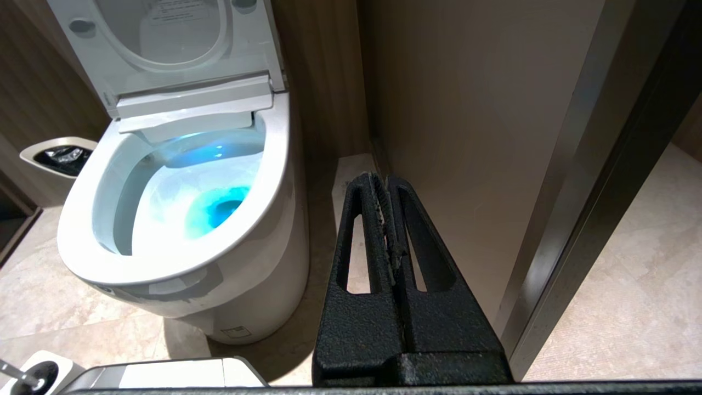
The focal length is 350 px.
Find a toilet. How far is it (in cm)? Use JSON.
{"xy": [174, 43], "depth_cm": 73.7}
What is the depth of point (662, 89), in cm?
14.3
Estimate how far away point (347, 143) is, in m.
1.228
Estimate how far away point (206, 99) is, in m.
0.727
